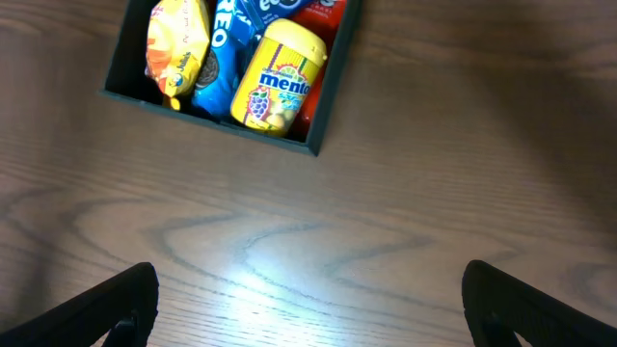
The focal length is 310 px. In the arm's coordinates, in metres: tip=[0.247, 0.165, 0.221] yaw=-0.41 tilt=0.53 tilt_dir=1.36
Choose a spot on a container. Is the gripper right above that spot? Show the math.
Container: pixel (129, 87)
Spot straight below the gripper: (332, 226)
Offset right in the picture ≈ -0.193 m
Offset up in the picture ≈ 0.135 m
Picture right, in the arm's axes = (cos(yaw), sin(yaw)) = (cos(-0.41), sin(-0.41)) = (0.917, -0.399)
Picture up, in the arm's axes = (-sin(yaw), cos(yaw)) = (0.399, 0.917)
Move = offset right × picture right + offset up × picture up = -0.193 × (0.917, -0.399) + 0.135 × (0.399, 0.917) = (-0.123, 0.201) m
Target = tip + move = (0.247, 0.165) + (-0.123, 0.201) = (0.124, 0.366) m
Length of the move = √((-0.123)² + 0.201²) = 0.236 m
Lined up (within 0.02 m)? 0.236 ≥ 0.02, so no
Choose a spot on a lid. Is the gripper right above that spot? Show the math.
Lid: pixel (287, 33)
Spot straight below the gripper: (332, 226)
Offset right in the picture ≈ -0.033 m
Offset up in the picture ≈ 0.160 m
Picture right, in the arm's axes = (cos(yaw), sin(yaw)) = (cos(-0.41), sin(-0.41)) = (0.917, -0.399)
Picture up, in the arm's axes = (-sin(yaw), cos(yaw)) = (0.399, 0.917)
Move = offset right × picture right + offset up × picture up = -0.033 × (0.917, -0.399) + 0.160 × (0.399, 0.917) = (0.034, 0.160) m
Target = tip + move = (0.247, 0.165) + (0.034, 0.160) = (0.281, 0.325) m
Length of the move = √(0.034² + 0.160²) = 0.164 m
Lined up (within 0.02 m)? 0.164 ≥ 0.02, so no
